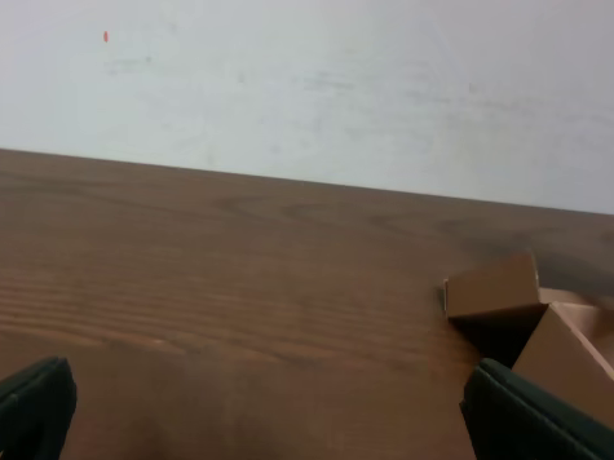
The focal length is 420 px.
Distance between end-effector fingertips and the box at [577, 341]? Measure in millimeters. Approx. 212 mm
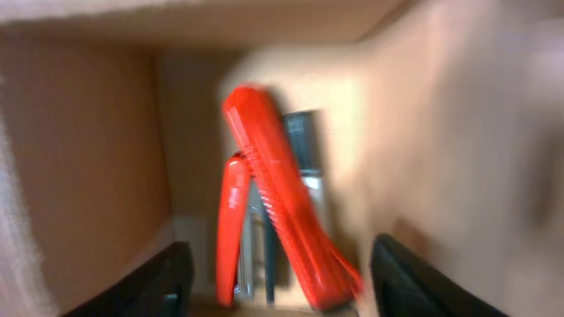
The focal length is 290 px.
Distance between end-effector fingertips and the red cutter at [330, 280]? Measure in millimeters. Approx. 90 mm
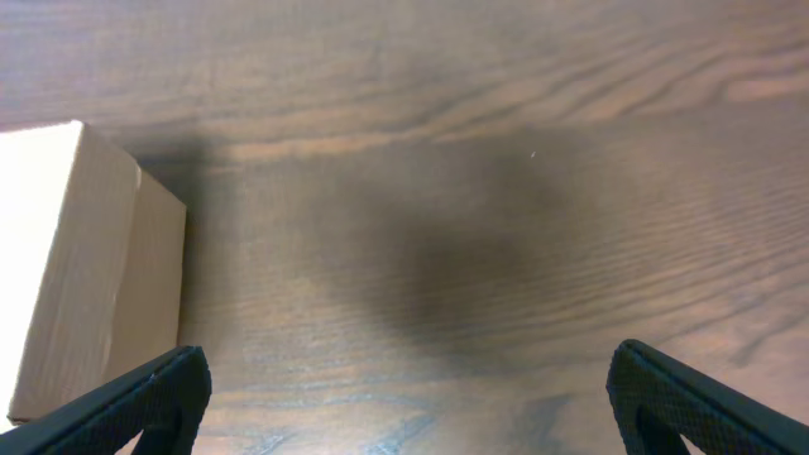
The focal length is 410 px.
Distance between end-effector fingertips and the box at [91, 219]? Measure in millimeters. Approx. 180 mm
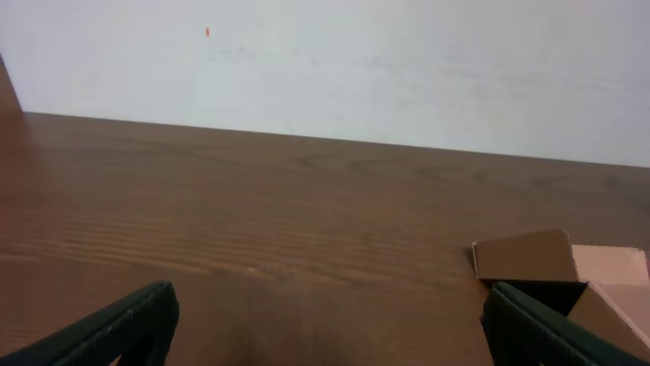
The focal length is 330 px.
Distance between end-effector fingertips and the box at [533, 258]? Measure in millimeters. Approx. 244 mm
